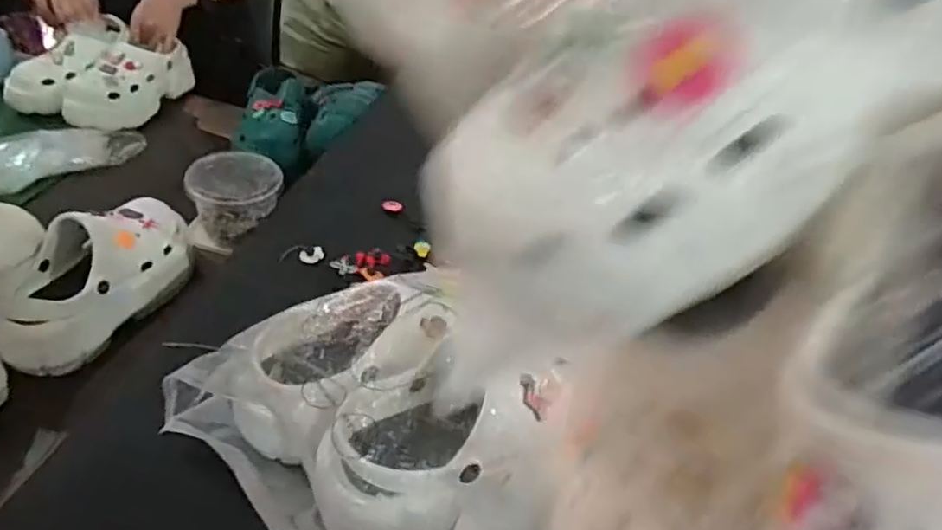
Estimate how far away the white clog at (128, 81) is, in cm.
116.8
